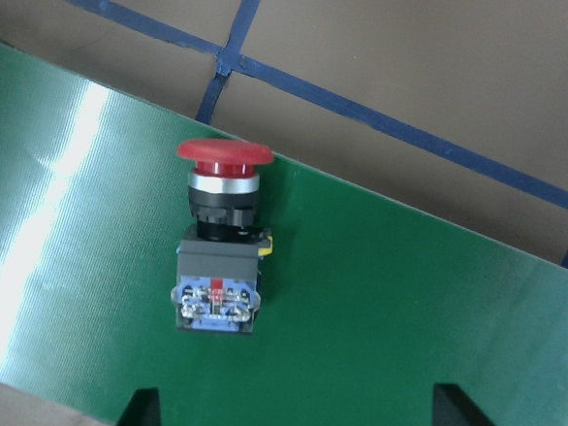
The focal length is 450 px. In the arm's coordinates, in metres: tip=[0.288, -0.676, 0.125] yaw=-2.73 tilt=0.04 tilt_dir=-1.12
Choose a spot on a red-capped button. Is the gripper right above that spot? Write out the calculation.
Red-capped button: pixel (220, 157)
Where the gripper would land: (285, 345)
Gap right in the image ≈ -0.026 m
Gap up in the image ≈ 0.086 m
Image right, in the arm's axes = (cos(yaw), sin(yaw)) = (cos(-2.73), sin(-2.73)) = (-0.916, -0.400)
Image up, in the arm's axes = (-sin(yaw), cos(yaw)) = (0.400, -0.916)
Move = gap right × image right + gap up × image up = -0.026 × (-0.916, -0.400) + 0.086 × (0.400, -0.916) = (0.058, -0.068) m
Target = tip + move = (0.288, -0.676) + (0.058, -0.068) = (0.346, -0.744) m
Distance to move = √(0.058² + (-0.068)²) = 0.089 m
Lined up (within 0.02 m)? 0.089 ≥ 0.02, so no
